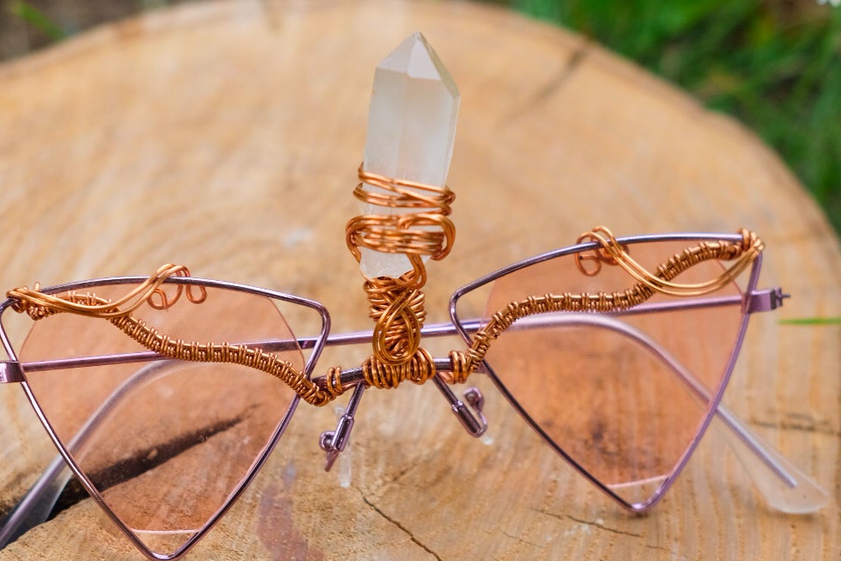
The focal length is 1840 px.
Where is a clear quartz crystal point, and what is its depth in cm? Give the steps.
Location: (408, 131)
Edge pixels: (387, 275), (424, 37)
Size in pixels = √((424 - 387)² + (275 - 37)²) = 241 px
Actual size ≈ 4.0 cm
Depth = focal length · actual size / size in pixels = 1840 · 4.0 / 241 = 30.5 cm
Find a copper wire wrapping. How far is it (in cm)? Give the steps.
Location: (404, 296)
Edge pixels: (14, 308), (758, 253)
Size in pixels = √((758 - 14)² + (308 - 253)²) = 746 px
Actual size ≈ 13.1 cm
Depth = focal length · actual size / size in pixels = 1840 · 13.1 / 746 = 32.3 cm
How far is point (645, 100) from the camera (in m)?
0.42
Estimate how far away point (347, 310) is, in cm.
36.3
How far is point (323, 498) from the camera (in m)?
0.33
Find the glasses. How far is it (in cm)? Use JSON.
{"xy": [259, 357], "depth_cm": 32.4}
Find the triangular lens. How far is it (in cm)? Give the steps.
Location: (163, 406)
Edge pixels: (51, 428), (304, 367)
Size in pixels = √((304 - 51)² + (428 - 367)²) = 260 px
Actual size ≈ 4.7 cm
Depth = focal length · actual size / size in pixels = 1840 · 4.7 / 260 = 33.3 cm
